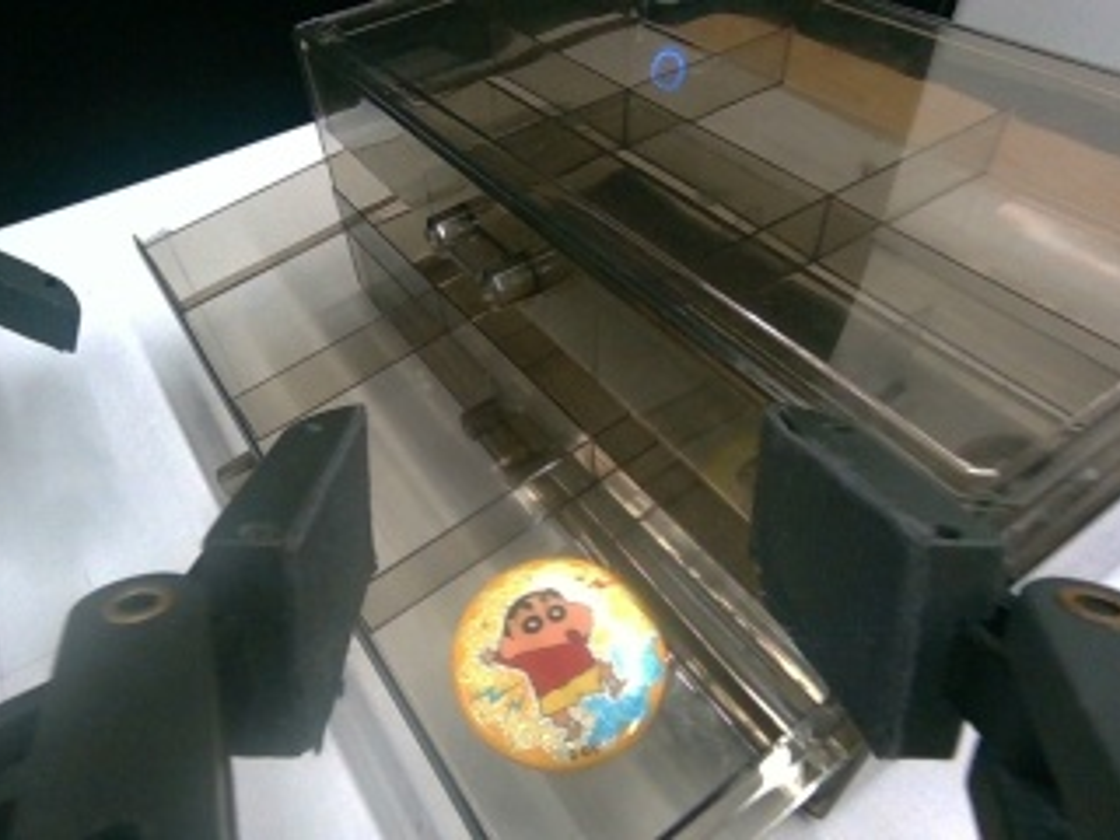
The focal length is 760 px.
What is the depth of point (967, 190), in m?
0.187
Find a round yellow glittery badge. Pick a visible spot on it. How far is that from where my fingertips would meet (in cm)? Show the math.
Where the fingertips would meet: at (555, 463), depth ≈ 11.2 cm
Round yellow glittery badge: at (561, 652), depth ≈ 15.0 cm
Forward = object depth − fingertip depth = 15.0 − 11.2 = 3.8 cm
Right of the fingertips ≈ 0.4 cm
Down from the fingertips ≈ 3.9 cm
Total distance = √(forward² + right² + down²) = √(3.8² + 0.4² + 3.9²) = 5.5 cm
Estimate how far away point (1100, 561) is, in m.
0.194
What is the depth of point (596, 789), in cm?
17.3
